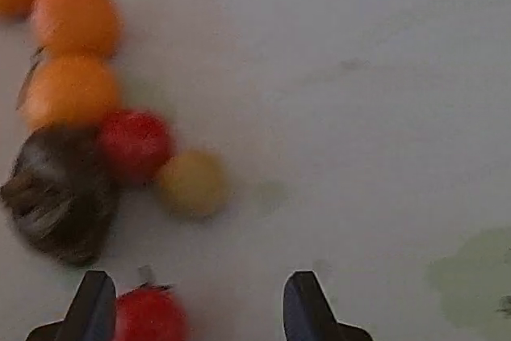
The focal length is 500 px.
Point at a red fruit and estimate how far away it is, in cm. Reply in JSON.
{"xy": [135, 143], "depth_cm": 17.3}
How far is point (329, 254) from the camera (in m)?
0.163
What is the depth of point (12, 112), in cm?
21.6
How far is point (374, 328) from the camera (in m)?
0.150
